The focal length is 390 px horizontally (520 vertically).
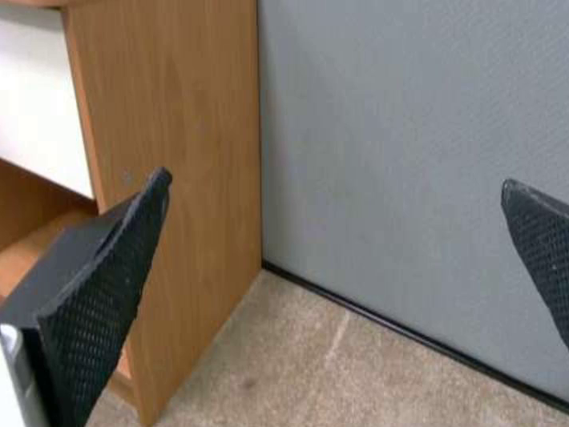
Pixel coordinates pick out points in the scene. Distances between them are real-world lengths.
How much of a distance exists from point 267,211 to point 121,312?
649 millimetres

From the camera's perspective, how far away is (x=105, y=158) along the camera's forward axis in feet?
1.353

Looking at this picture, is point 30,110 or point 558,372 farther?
point 558,372

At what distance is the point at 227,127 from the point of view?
1.943 ft

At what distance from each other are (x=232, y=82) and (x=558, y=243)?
1.746 ft

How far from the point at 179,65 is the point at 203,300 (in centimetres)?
27.9

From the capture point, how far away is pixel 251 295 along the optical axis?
744 mm

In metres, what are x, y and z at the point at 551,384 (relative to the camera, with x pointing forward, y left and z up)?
(0.553, -0.393, -0.189)

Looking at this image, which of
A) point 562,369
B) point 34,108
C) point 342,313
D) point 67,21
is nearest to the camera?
point 67,21

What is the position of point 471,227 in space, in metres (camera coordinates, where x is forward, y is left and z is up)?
(0.541, -0.266, -0.015)

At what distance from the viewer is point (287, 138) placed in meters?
0.660

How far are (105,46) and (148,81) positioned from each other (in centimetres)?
6.2

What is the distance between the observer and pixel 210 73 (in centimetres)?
53.4

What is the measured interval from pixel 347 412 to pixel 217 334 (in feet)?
0.790

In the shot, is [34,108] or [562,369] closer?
[34,108]

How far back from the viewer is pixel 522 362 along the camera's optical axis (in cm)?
56.6

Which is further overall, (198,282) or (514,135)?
(198,282)

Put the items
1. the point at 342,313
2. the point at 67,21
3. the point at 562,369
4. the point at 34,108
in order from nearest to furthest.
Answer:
1. the point at 67,21
2. the point at 34,108
3. the point at 562,369
4. the point at 342,313

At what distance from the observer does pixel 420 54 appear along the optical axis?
502 millimetres

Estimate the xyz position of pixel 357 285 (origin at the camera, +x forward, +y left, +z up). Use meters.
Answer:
(0.687, -0.128, -0.096)

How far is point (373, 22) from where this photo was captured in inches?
20.53

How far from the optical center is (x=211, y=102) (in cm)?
54.9

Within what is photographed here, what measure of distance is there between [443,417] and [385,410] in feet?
0.271
